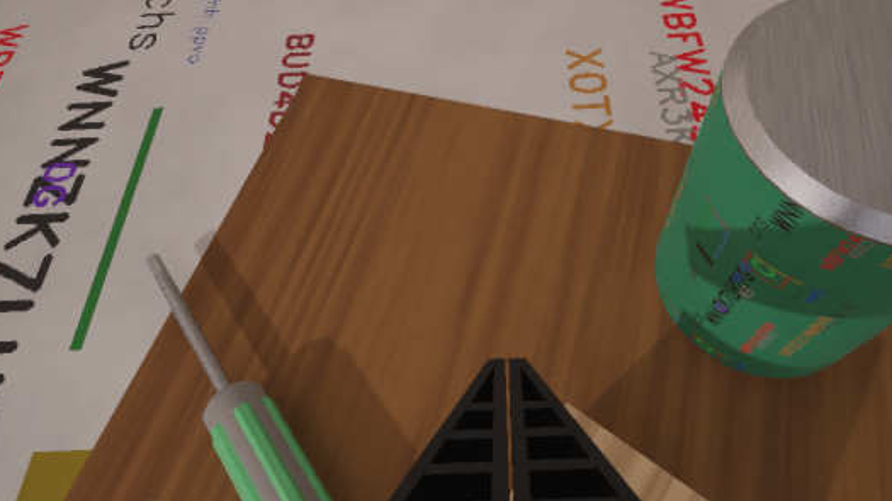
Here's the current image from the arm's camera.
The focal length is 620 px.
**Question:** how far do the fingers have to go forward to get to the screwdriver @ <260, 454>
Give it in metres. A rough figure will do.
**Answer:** about 0.05 metres

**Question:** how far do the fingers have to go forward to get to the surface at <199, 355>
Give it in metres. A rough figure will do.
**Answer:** about 0.08 metres

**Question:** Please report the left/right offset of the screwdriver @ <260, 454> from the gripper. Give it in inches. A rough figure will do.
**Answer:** left: 3 inches

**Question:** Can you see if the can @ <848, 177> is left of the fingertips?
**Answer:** no

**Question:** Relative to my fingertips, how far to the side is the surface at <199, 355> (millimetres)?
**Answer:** left: 104 millimetres

